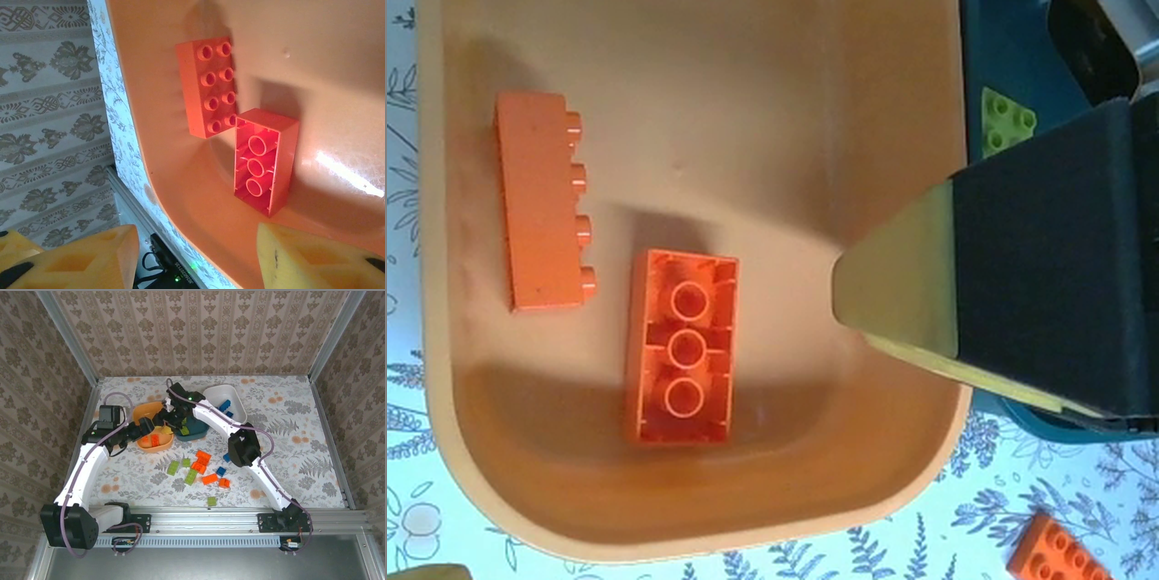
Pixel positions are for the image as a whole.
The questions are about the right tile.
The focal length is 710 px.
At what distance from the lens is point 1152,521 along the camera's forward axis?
0.362 metres

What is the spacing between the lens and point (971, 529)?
1.020 feet

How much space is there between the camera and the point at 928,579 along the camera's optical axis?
299mm

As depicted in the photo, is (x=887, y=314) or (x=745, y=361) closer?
(x=887, y=314)

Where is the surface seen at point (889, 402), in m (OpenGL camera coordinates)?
(0.044, -0.042, -0.260)

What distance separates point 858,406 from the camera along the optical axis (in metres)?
0.274

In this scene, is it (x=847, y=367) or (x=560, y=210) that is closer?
(x=560, y=210)

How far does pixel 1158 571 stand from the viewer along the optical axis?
0.361 metres

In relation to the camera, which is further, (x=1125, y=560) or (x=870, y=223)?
(x=1125, y=560)

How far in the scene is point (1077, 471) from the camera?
34.2 cm

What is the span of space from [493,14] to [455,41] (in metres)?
0.024

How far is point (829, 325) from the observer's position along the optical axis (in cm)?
28.5

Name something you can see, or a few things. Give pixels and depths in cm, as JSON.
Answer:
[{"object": "orange dish", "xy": [685, 22], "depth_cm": 27.1}, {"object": "lime brick", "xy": [1008, 118], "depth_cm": 31.2}]

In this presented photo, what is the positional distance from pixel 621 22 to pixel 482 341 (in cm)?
12.2

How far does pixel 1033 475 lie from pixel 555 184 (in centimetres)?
25.1

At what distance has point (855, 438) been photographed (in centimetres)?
26.1

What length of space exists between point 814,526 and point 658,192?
13.0 cm

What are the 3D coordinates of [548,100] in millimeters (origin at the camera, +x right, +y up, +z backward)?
(-66, 56, -218)
